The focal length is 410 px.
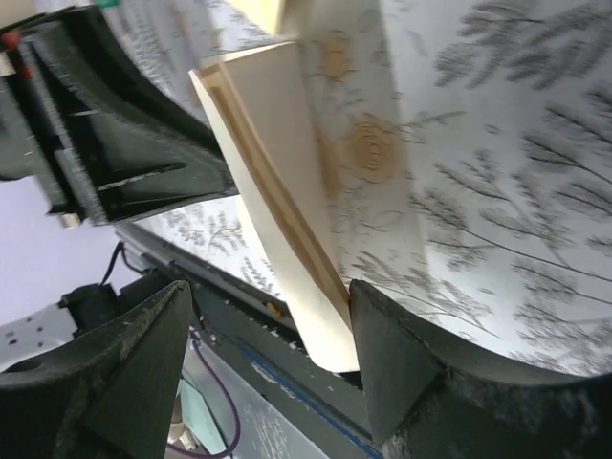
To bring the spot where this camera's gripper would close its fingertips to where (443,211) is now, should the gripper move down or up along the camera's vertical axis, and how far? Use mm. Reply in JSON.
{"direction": "up", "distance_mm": 26}

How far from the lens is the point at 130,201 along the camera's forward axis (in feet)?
0.733

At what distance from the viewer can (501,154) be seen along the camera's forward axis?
0.129 meters

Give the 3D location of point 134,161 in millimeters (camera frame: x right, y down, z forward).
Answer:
(-91, -36, 211)

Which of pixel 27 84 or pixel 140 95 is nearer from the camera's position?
pixel 27 84

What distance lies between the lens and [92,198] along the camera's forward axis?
20.5 centimetres

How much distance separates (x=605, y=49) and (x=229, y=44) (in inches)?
6.54

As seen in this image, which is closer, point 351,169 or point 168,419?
point 168,419

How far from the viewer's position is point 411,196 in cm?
16.4

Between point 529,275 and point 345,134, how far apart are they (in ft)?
0.285

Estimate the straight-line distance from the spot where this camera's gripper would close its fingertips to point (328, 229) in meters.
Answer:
0.074

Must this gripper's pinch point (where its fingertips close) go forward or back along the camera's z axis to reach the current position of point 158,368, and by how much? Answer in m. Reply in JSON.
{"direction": "back", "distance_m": 0.049}

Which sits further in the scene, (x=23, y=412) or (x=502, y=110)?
(x=502, y=110)

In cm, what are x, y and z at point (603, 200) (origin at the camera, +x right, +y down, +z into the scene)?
(7.7, -0.8, 11.4)

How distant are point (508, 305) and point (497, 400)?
111mm

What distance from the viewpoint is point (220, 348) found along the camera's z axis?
0.506m

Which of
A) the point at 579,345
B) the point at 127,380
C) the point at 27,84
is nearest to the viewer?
the point at 127,380

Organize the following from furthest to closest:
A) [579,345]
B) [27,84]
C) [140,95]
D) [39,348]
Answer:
[39,348] → [140,95] → [27,84] → [579,345]

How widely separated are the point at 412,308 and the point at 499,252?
5.9 centimetres

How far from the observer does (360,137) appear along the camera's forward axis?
0.171 metres

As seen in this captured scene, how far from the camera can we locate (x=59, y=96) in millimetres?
180

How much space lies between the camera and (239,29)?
201 mm

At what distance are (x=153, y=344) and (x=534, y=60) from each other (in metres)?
0.120

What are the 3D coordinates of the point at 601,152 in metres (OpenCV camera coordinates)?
(0.074, -0.019, 0.109)

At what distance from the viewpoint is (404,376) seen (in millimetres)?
86

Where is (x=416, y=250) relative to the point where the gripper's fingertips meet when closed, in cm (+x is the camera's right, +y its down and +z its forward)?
(5.8, -1.1, 2.6)

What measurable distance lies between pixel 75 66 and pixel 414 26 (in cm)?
14.5
